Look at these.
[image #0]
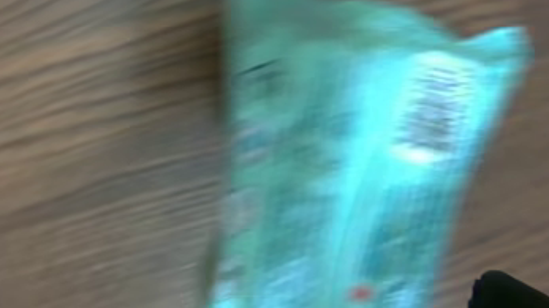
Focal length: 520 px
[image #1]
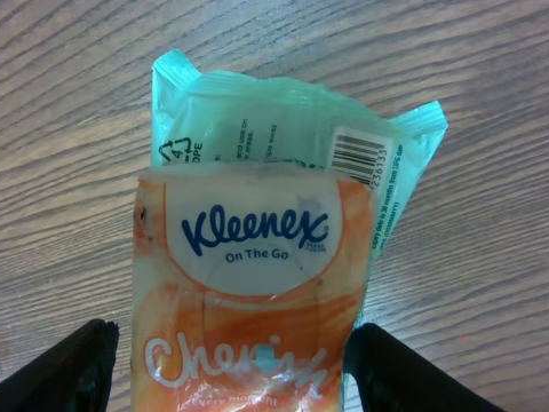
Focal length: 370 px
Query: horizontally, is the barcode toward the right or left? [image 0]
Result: right
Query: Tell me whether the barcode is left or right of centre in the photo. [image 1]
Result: right
